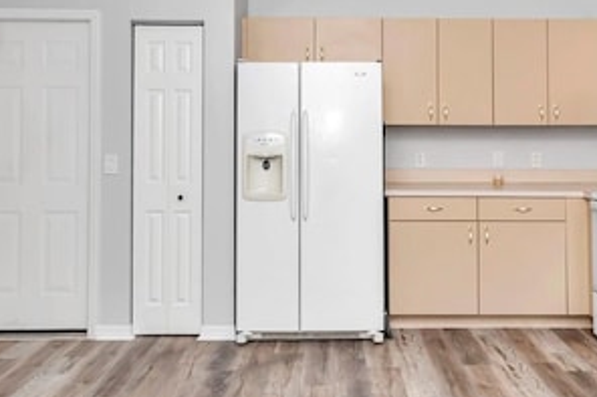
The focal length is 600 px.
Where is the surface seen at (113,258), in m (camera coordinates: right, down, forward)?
(-1.13, 0.36, 3.69)

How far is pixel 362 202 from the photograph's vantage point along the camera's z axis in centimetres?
364

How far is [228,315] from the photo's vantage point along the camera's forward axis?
3739 mm

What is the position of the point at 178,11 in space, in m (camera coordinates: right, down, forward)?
(-0.74, -1.16, 3.59)

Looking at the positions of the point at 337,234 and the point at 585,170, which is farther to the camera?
the point at 585,170

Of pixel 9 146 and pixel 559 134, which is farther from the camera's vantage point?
pixel 559 134

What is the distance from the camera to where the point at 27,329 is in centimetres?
377

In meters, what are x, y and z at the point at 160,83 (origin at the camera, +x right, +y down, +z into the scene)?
(-0.86, -0.72, 3.65)

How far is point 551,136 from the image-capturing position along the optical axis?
4326mm

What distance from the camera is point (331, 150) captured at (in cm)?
361

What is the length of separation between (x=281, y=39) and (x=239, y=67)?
21.5 inches

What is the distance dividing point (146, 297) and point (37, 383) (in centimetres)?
82

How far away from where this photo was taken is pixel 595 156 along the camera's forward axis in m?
4.34

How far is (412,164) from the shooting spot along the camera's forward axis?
4.36 m

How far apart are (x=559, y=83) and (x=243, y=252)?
2414mm

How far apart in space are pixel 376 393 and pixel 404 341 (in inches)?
31.1

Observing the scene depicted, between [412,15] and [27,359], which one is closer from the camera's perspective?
[27,359]

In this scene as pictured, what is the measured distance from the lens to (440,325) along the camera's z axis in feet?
12.8

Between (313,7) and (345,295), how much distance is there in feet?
6.79

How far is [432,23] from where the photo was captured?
13.0ft

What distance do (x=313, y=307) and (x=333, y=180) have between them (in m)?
0.77
